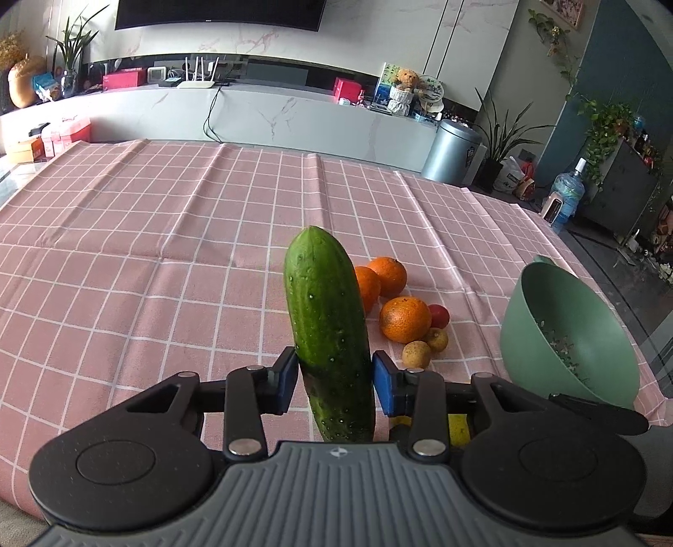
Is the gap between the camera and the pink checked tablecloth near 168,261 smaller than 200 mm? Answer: No.
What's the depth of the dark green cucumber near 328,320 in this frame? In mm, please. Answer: 126 mm.
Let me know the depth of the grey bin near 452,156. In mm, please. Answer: 1534 mm.
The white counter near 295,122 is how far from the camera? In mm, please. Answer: 1543 mm.
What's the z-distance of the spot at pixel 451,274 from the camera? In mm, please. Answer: 391 mm.
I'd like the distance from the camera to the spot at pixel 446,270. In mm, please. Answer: 396 mm.
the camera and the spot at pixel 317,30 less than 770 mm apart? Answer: No.
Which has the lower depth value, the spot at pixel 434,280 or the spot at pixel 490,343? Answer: The spot at pixel 490,343.
